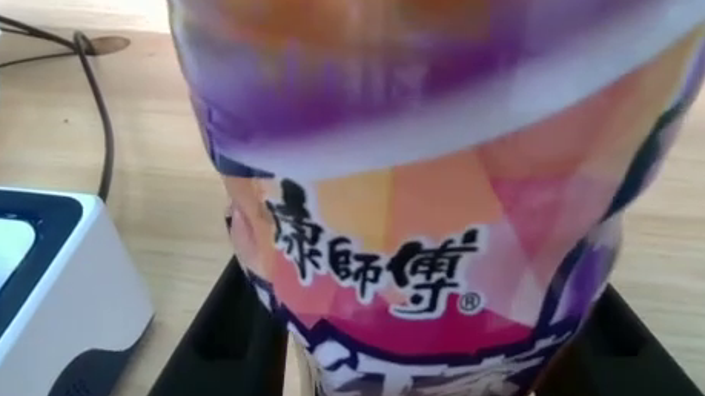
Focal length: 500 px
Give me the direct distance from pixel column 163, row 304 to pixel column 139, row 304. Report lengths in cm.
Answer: roughly 3.3 cm
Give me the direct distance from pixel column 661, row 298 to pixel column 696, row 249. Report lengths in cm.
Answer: roughly 4.7 cm
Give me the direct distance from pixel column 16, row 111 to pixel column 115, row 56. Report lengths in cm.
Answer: roughly 10.6 cm
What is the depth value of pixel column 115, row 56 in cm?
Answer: 45.1 cm, roughly.
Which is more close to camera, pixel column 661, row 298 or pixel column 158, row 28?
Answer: Pixel column 661, row 298 is closer to the camera.
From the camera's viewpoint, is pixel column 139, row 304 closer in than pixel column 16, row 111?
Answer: yes
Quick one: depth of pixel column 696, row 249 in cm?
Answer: Estimated at 24.9 cm.
